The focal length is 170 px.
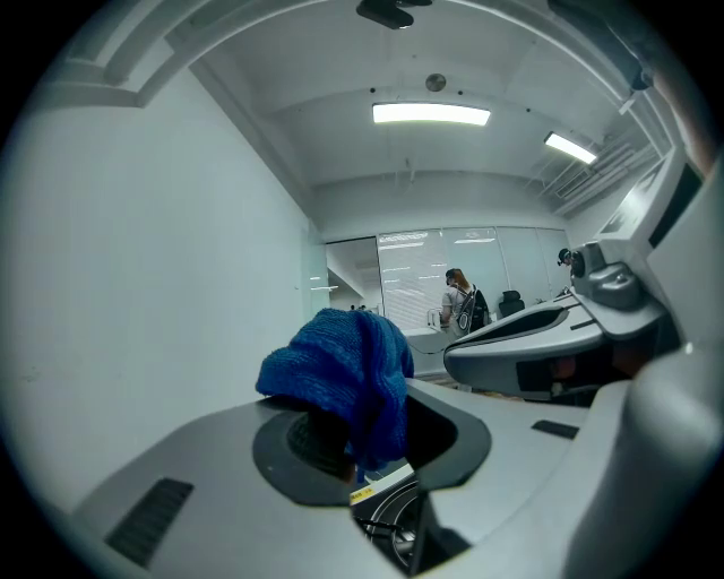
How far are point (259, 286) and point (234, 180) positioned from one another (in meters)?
0.863

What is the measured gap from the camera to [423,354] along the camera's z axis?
7.386 feet

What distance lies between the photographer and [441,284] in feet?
8.432

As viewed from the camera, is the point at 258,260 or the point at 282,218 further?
the point at 282,218

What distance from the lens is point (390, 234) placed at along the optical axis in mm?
2733

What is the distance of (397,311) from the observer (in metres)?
2.622

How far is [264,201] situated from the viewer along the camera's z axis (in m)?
1.350

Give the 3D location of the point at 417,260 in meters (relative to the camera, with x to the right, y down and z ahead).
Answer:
(0.839, -0.488, 2.666)

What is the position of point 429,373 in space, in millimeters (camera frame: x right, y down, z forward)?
(917, 1203, 2253)

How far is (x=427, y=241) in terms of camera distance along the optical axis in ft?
8.724

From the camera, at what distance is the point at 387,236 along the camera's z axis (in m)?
2.758

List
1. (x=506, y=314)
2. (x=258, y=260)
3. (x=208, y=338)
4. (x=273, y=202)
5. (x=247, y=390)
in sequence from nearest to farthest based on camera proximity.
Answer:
(x=208, y=338) < (x=247, y=390) < (x=258, y=260) < (x=273, y=202) < (x=506, y=314)

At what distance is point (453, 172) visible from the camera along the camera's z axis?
2.479 m

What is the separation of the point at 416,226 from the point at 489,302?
1701 millimetres

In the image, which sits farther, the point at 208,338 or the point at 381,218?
the point at 381,218

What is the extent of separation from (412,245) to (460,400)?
9.296 ft

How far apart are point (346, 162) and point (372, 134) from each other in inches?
23.74
